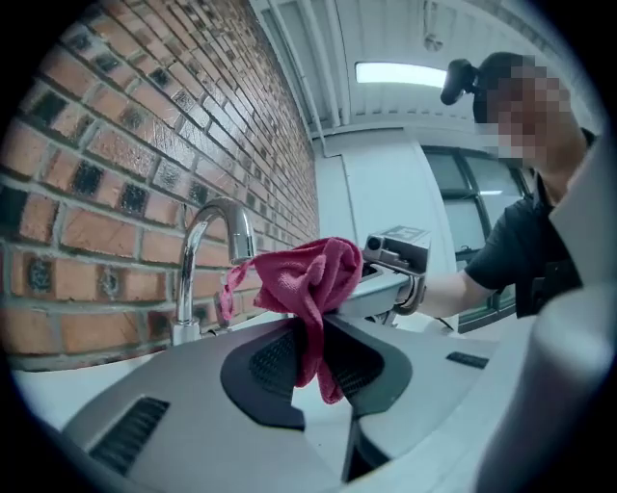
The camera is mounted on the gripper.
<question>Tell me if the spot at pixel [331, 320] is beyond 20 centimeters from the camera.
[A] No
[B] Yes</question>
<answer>A</answer>
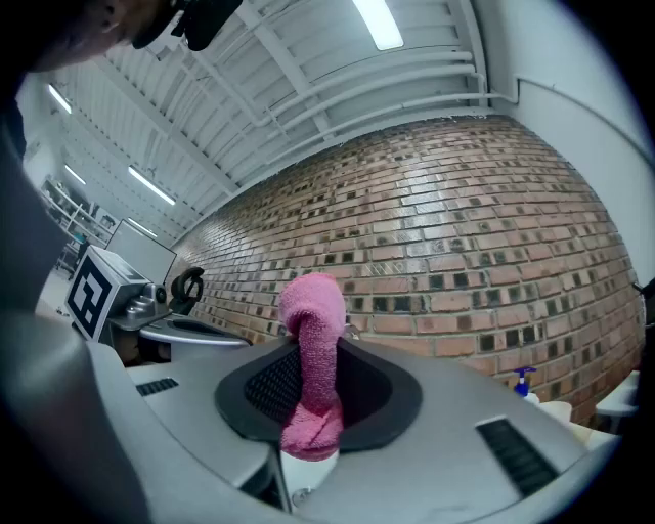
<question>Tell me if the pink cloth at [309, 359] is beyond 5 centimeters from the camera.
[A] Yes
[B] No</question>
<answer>A</answer>
